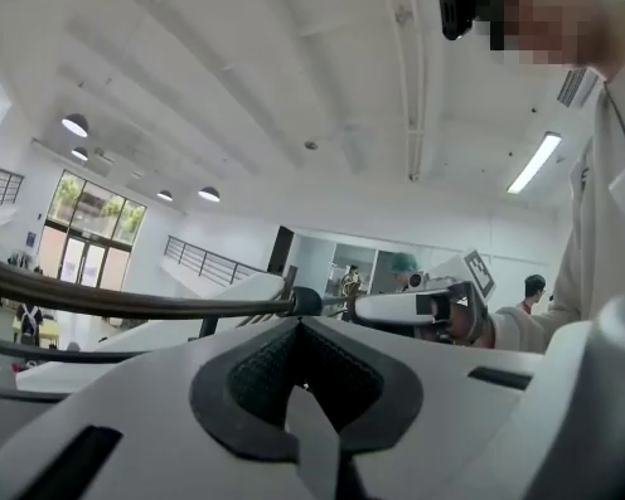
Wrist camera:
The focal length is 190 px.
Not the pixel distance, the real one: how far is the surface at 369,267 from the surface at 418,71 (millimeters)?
Roughly 4274 mm
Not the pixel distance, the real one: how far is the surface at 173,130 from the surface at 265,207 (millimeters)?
Roughly 2935 mm
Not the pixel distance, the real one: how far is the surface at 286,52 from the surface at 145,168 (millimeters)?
Roughly 5527 mm
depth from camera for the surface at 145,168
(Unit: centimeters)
Roughly 419.0 cm
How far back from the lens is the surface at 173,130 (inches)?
Roughly 124.3 in
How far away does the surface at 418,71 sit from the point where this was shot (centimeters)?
Roughly 122.5 cm
